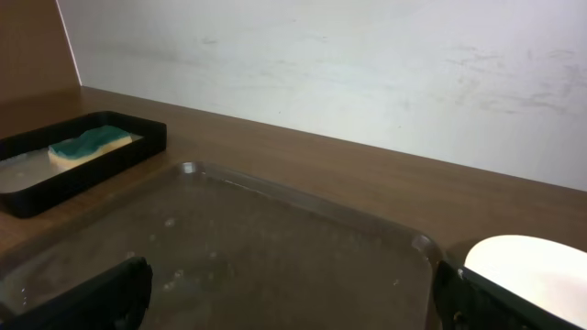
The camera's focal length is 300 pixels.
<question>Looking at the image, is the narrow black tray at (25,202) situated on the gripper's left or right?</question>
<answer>The narrow black tray at (25,202) lies to the gripper's left.</answer>
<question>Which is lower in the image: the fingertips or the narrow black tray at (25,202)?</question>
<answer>The fingertips are lower in the image.</answer>
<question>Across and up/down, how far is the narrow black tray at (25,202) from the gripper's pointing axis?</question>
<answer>Aligning the claw with the narrow black tray at (25,202) in the gripper frame takes 331 millimetres to the left and 123 millimetres down.</answer>
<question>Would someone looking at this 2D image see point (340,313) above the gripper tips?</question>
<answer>No.</answer>
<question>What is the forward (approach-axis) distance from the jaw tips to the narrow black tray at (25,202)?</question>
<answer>The fingertips would come level with the narrow black tray at (25,202) after a forward move of 238 millimetres.</answer>
